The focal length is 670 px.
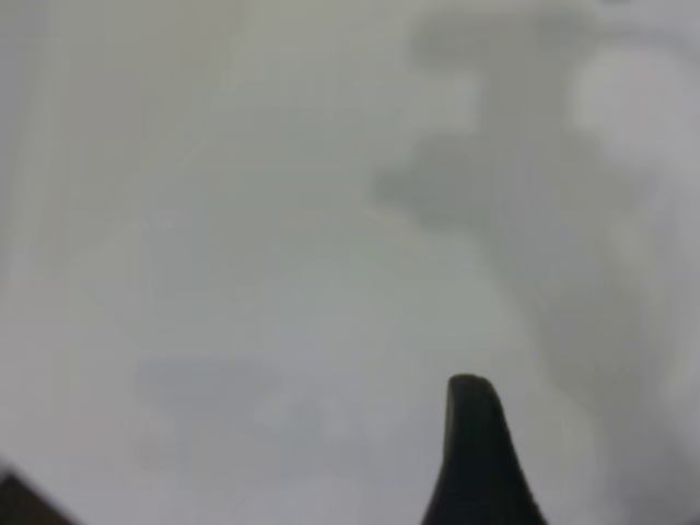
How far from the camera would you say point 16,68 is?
475 mm

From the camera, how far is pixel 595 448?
464mm

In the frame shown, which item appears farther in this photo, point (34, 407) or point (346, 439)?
point (34, 407)

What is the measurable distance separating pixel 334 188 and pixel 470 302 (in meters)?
0.12

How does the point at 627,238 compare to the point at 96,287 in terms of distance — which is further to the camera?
the point at 96,287

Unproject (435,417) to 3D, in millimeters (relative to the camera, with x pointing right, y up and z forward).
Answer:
(13, -24, 108)

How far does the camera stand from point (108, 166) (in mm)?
481

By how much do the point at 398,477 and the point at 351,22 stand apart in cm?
32.4

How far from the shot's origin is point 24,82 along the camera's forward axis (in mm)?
477

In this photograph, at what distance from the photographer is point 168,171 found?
471 millimetres

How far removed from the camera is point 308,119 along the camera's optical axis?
0.44 meters

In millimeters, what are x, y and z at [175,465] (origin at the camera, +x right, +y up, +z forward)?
(-149, -159, 551)

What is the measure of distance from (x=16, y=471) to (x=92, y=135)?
318 millimetres

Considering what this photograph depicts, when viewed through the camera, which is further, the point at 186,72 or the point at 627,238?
the point at 186,72

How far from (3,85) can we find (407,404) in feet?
1.21

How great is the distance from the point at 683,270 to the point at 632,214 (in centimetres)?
4.7

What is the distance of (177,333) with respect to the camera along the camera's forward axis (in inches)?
20.14

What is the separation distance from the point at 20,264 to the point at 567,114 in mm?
414

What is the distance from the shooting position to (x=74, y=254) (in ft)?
1.67

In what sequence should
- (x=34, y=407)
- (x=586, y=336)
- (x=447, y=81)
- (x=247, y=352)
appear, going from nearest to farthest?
(x=447, y=81)
(x=586, y=336)
(x=247, y=352)
(x=34, y=407)

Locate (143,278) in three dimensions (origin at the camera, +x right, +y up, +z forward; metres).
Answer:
(-0.160, -0.006, 0.503)

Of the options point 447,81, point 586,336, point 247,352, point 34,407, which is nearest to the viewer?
point 447,81

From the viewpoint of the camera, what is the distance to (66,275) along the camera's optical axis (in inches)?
20.36
